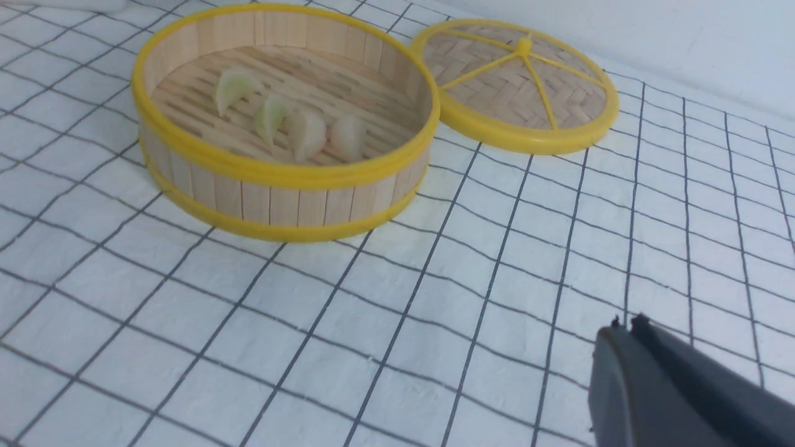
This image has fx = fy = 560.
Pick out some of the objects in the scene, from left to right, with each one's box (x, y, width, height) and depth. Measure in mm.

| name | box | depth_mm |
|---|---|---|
| bamboo steamer basket | [132, 4, 308, 238] | 366 |
| woven steamer lid | [411, 20, 207, 134] | 570 |

